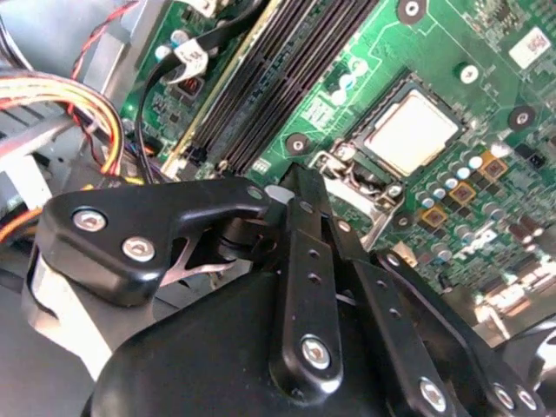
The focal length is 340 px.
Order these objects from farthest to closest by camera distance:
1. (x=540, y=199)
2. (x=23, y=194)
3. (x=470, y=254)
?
(x=470, y=254)
(x=540, y=199)
(x=23, y=194)

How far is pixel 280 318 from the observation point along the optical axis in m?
0.07

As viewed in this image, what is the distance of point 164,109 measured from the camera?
0.550 feet

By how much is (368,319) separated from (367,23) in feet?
0.40

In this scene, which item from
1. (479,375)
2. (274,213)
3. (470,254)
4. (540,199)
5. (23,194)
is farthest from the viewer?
(470,254)

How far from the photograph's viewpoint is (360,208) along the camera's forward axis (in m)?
0.18

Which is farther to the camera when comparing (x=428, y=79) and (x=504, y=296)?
(x=504, y=296)

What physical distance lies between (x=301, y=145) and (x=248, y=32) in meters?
0.07

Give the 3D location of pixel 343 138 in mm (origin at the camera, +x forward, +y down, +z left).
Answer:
(172, -34, -33)

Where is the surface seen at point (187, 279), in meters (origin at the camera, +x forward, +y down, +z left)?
(0.242, 0.051, 0.063)

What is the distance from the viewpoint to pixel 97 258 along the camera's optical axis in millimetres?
66

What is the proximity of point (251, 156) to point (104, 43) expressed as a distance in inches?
3.36

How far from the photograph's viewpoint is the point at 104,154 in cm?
18.9

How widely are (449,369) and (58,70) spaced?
0.21 metres

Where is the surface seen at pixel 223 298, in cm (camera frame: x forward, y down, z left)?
(7.4, 2.0, 1.2)

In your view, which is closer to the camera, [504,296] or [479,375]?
[479,375]

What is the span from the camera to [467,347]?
91mm

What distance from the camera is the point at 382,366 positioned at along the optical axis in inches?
2.87

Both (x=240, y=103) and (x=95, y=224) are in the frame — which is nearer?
(x=95, y=224)

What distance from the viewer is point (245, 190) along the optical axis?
0.370ft

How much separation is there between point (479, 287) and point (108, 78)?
9.82 inches

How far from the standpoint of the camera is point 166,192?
0.09 m

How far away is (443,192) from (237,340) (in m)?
0.15
